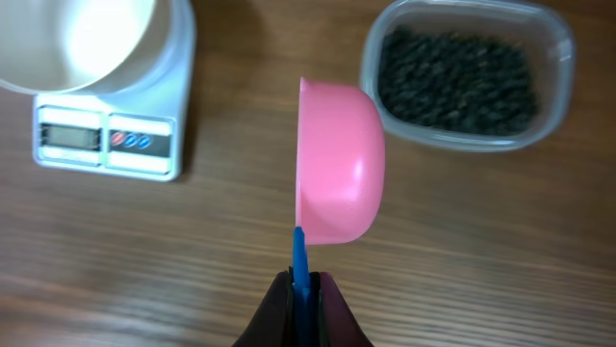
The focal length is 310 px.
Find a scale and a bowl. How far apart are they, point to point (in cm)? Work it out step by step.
Scale: pixel (110, 134), depth ≈ 31.3 cm
Bowl: pixel (521, 22), depth ≈ 25.5 cm
Gap across the image ≈ 38.5 cm
Depth gap = 31.3 - 25.5 = 5.8 cm
Straight-line distance = √(gap across the image² + depth gap²) = √(38.5² + 5.8²) = 38.9 cm
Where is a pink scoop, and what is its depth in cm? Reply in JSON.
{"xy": [341, 141], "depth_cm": 11.4}
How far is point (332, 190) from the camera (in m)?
0.11
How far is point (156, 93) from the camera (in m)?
0.31
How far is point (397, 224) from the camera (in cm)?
32.3
